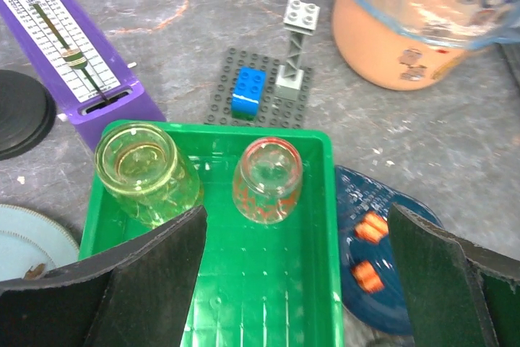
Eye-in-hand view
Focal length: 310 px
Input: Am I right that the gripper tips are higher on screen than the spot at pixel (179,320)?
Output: yes
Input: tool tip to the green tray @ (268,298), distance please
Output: about 24.0 centimeters
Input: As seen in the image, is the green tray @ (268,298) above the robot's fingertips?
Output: no
